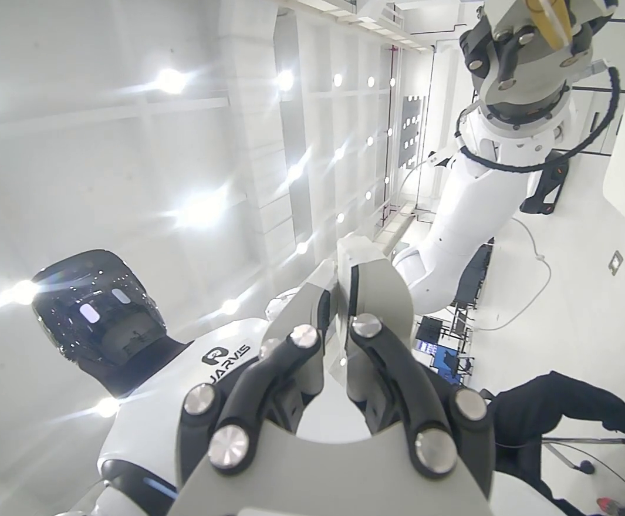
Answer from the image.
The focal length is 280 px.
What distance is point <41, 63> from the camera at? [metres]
The depth is 1.719 metres.
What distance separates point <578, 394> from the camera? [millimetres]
Point <578, 394> sits about 931 millimetres away.
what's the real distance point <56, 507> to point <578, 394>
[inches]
approx 162.2 inches
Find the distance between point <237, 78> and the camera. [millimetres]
Looks like 3115 millimetres.
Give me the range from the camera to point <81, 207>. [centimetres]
Its depth is about 217.6 centimetres.
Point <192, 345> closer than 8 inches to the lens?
No.
